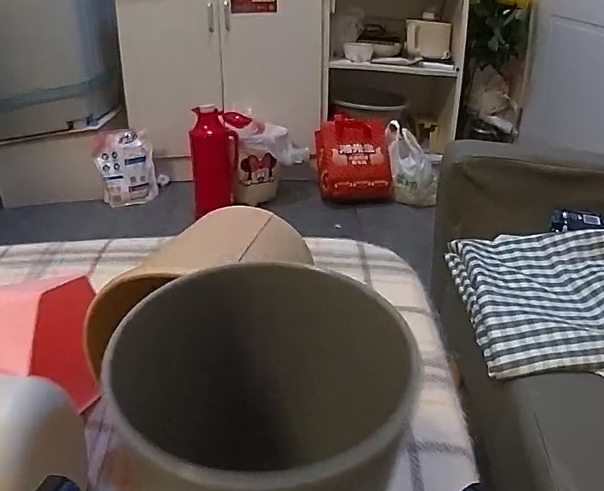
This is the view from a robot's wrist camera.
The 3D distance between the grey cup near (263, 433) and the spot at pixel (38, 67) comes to 171.8 centimetres.
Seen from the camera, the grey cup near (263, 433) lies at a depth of 15.3 centimetres.
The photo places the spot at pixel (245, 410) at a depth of 14.7 centimetres.
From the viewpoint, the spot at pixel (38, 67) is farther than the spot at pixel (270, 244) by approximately 123.7 centimetres.
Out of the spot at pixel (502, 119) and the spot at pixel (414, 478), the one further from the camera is the spot at pixel (502, 119).
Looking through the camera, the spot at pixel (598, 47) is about 120.7 centimetres away.
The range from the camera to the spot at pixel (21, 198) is 168.0 centimetres.
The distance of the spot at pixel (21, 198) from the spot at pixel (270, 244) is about 183.9 centimetres.
